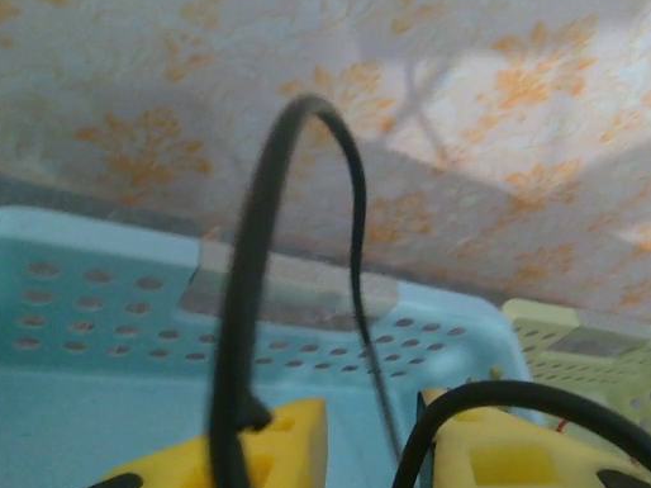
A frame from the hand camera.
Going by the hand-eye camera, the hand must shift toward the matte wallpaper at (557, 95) up.
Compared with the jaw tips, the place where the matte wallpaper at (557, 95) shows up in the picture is higher.
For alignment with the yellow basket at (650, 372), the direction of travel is right.
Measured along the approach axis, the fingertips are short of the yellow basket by 8 inches.
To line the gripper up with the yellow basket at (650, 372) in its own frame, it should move 8 inches to the right and 7 inches down.
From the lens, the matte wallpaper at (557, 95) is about 10 inches away.
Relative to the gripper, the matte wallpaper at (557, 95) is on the right.
